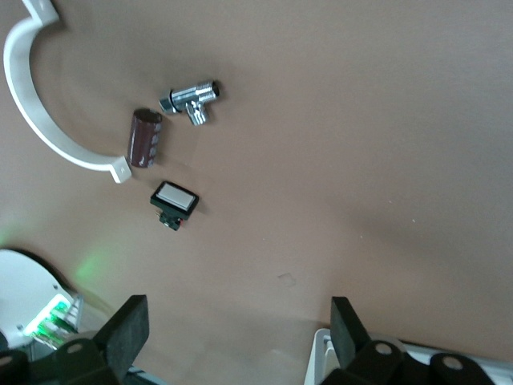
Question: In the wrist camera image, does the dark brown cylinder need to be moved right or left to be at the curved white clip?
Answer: left

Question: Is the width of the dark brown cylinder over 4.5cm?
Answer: no

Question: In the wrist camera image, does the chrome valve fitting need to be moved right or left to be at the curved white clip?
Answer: left

